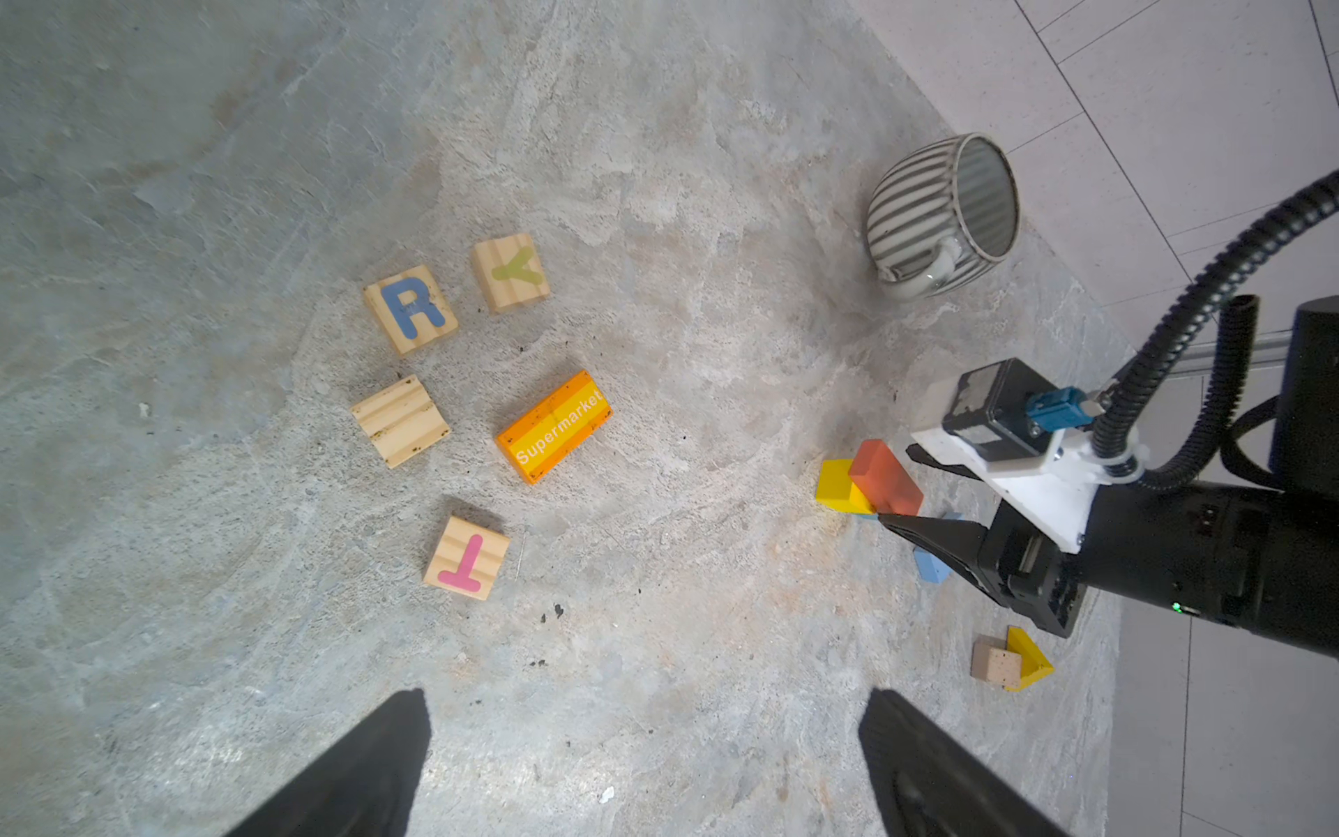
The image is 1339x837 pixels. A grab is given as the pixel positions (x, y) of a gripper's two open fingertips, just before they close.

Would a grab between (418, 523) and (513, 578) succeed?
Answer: Yes

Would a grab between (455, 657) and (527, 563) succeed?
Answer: No

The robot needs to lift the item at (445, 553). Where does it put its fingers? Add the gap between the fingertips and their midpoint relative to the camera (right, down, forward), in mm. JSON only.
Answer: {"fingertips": [[411, 534], [514, 574]], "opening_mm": 52, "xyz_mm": [-88, 49, 229]}

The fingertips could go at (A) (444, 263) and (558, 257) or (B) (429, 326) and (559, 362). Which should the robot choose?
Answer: A

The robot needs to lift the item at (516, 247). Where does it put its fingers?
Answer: [[458, 292], [554, 266]]

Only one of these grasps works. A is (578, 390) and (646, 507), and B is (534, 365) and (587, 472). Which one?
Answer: B

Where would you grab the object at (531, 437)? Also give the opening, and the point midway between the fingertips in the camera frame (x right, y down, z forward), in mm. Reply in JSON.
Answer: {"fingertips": [[524, 384], [580, 465]], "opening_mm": 50, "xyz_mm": [-50, -10, 252]}

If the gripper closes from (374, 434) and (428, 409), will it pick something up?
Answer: No

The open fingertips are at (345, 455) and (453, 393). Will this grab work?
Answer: Yes

